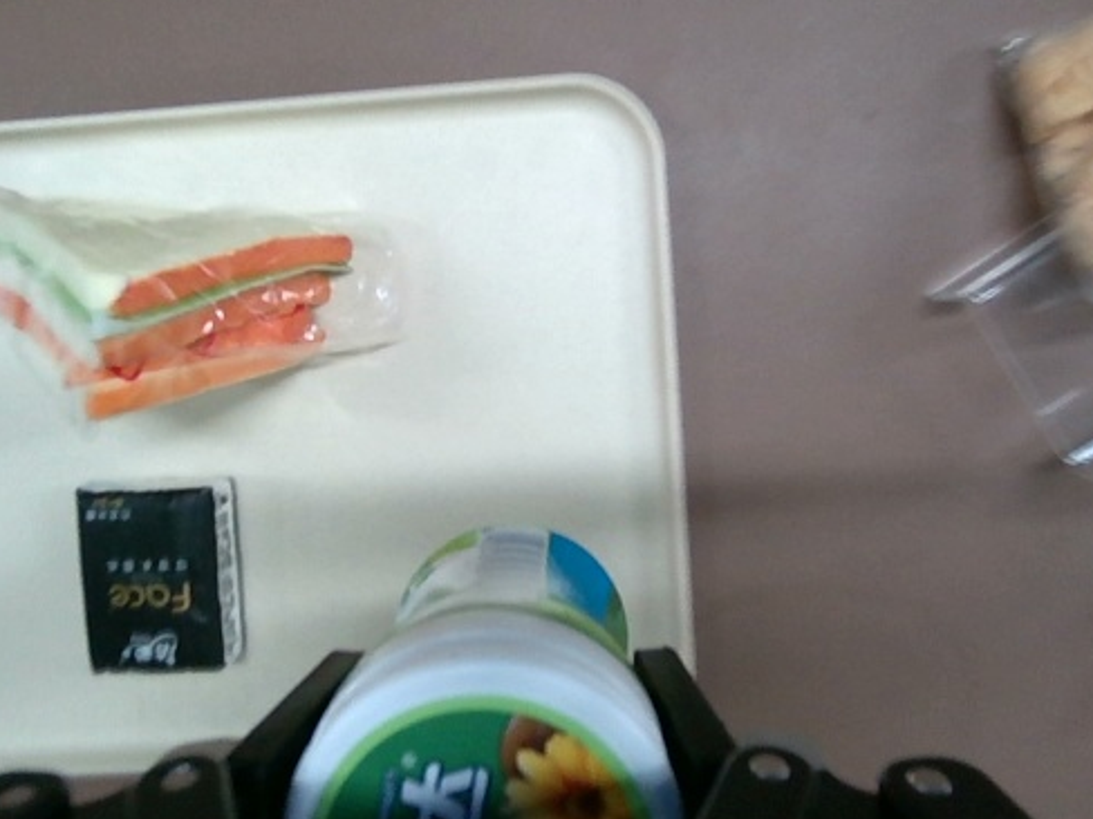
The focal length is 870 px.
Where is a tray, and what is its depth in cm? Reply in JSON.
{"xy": [487, 379], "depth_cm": 34.8}
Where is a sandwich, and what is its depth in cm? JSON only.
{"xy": [173, 296], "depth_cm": 26.7}
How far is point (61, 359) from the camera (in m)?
0.264
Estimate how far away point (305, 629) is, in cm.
35.8
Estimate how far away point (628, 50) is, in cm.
33.9
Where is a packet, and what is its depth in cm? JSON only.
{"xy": [160, 576], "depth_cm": 33.2}
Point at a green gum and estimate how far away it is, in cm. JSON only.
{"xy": [491, 759], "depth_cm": 11.0}
